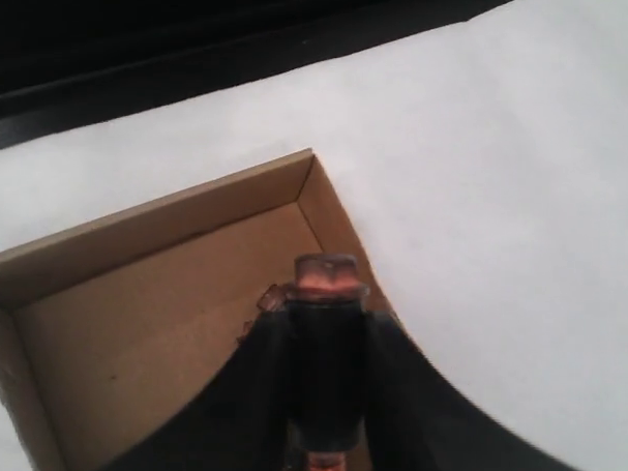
Operator: Find the distance between the point at x=21, y=305 and the black sleeve located at x=324, y=381. In inches, please. Reply in plain English.
Robot: I'd say 7.1in.
Operator: Now determine: the point at x=161, y=410 or the black sleeve located at x=324, y=381, which is farther from the camera? Reply in plain English.
Robot: The point at x=161, y=410 is the more distant one.
Operator: The point at x=541, y=252 and the point at x=21, y=305: which one is nearer to the camera? Reply in plain English.
Robot: Should be the point at x=21, y=305.
Operator: Guess how far the point at x=206, y=228 is from the lens. In inches, please. Reply in plain English.
Robot: It's roughly 10.1in from the lens.
